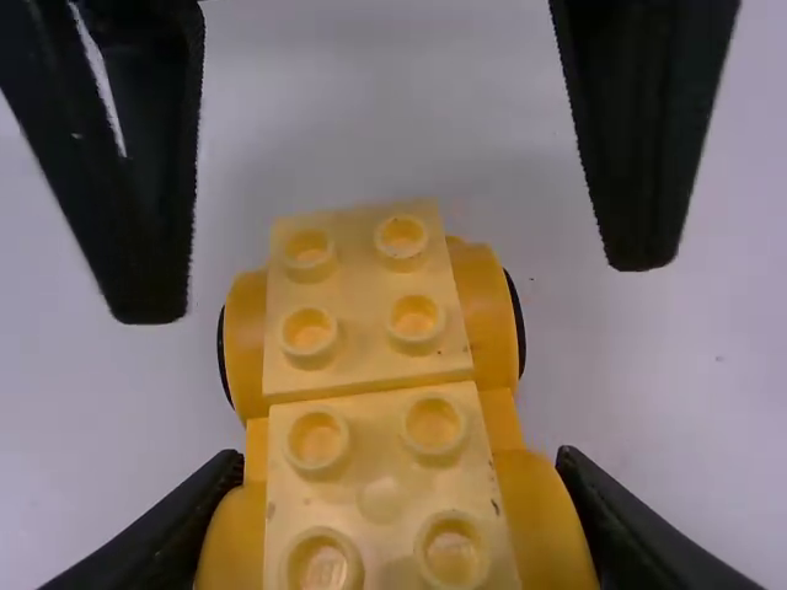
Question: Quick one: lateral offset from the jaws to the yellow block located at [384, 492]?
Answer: From here, 0.2 centimetres to the left.

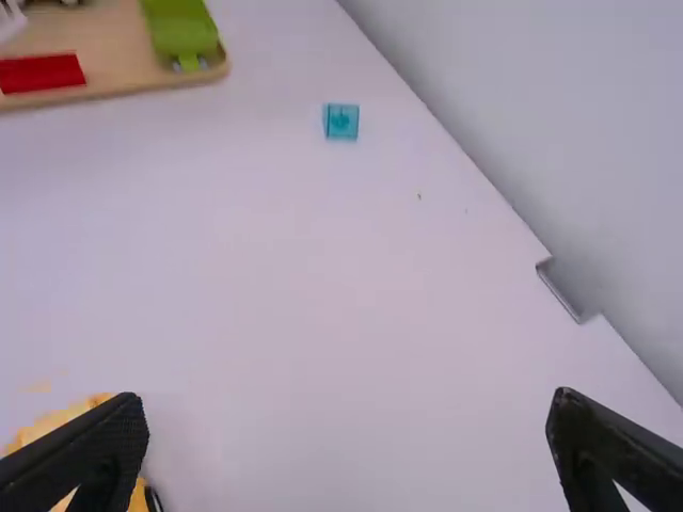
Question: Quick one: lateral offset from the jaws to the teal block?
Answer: From here, 0.5 centimetres to the left.

